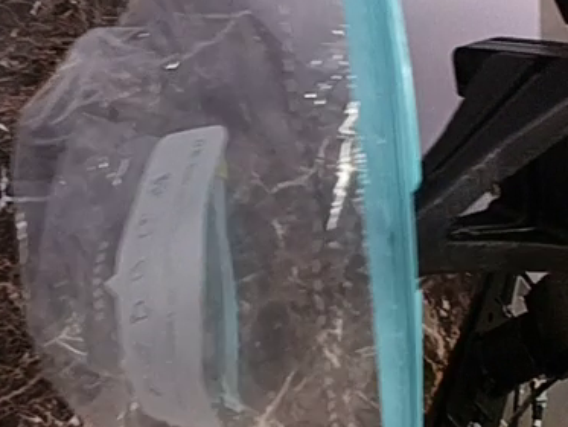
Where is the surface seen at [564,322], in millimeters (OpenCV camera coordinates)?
(231, 85, 381)

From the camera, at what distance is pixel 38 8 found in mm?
400

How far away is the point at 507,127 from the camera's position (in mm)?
130

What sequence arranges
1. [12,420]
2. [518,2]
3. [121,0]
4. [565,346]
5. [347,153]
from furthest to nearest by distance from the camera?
[518,2]
[121,0]
[565,346]
[12,420]
[347,153]

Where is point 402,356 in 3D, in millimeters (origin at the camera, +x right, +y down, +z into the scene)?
(32, 38, 135)

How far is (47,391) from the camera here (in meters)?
0.249

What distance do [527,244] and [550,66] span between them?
0.171 feet

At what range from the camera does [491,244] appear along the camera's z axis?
0.136m

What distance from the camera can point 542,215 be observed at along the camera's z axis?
0.147 m

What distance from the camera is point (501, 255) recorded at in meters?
0.138

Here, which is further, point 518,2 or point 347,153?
point 518,2

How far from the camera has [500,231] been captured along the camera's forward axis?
0.479ft

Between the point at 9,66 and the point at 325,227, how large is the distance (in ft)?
1.088

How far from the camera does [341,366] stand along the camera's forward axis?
138mm

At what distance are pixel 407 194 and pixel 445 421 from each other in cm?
35.0

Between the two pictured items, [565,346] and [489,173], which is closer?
[489,173]

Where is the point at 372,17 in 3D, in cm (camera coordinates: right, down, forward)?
(2.0, -4.5, 11.4)

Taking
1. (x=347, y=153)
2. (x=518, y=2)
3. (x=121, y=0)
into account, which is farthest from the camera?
(x=518, y=2)

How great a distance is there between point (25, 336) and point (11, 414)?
0.148 feet

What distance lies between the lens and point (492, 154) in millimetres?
127

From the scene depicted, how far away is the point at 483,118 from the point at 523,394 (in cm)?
45.4

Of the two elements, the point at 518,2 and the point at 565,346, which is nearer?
the point at 565,346

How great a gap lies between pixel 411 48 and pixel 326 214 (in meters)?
0.523
